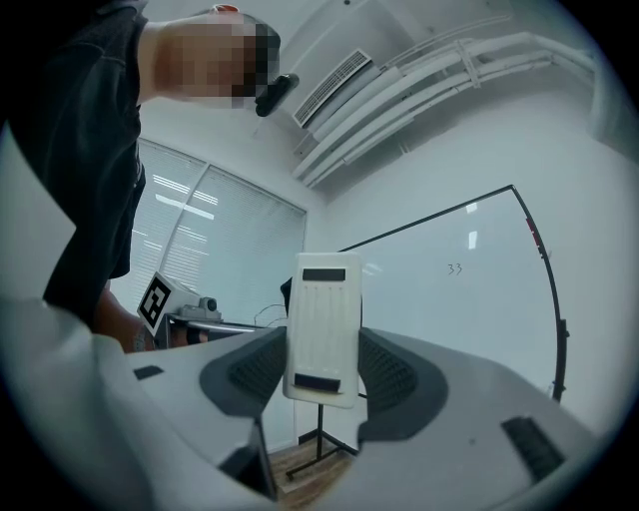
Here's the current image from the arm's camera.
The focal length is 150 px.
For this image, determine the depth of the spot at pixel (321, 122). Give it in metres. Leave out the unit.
1.241
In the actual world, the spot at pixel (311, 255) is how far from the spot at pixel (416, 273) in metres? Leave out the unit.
0.729
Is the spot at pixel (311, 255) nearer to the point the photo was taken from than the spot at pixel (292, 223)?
yes
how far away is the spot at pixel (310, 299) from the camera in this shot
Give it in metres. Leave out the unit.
0.101
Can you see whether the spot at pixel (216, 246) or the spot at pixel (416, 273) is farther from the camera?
spot at pixel (216, 246)
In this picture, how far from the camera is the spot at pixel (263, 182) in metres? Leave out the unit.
1.465
